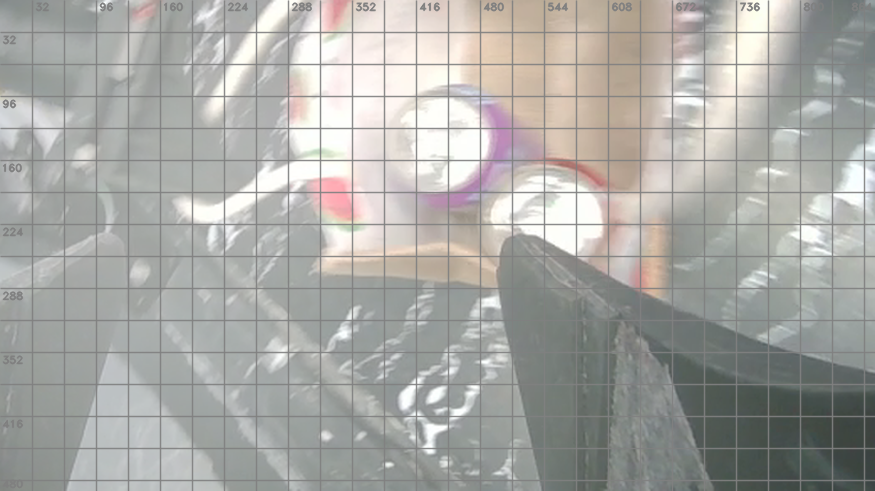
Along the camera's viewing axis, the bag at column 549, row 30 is 42.3 centimetres out.
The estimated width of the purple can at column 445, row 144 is 6.3 centimetres.
